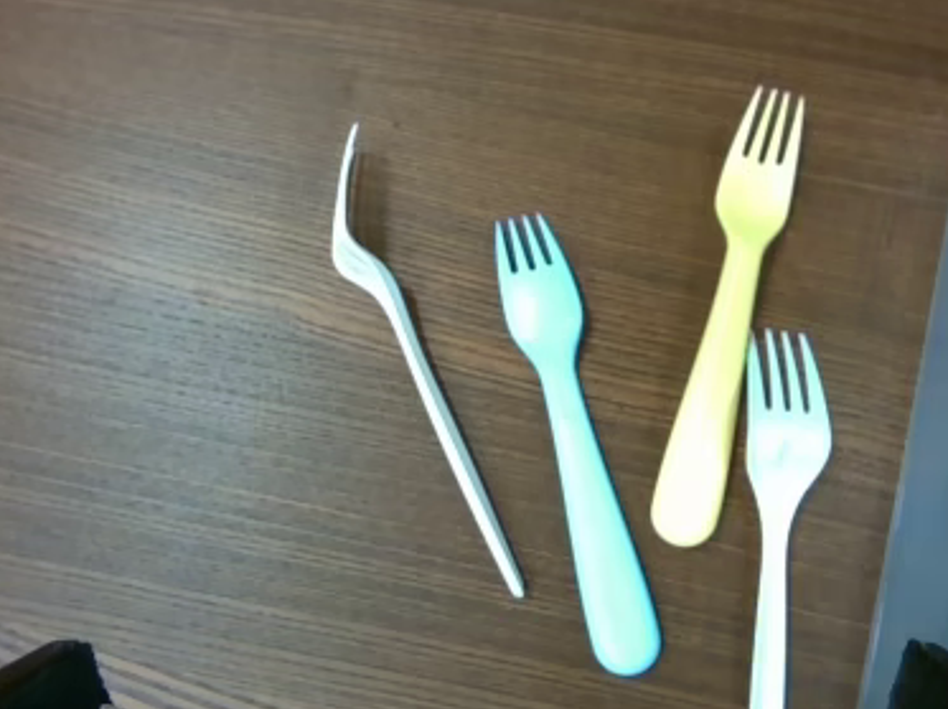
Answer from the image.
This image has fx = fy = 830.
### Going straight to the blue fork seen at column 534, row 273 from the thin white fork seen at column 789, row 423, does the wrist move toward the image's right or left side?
left

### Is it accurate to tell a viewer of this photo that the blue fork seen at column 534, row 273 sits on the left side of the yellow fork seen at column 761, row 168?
yes

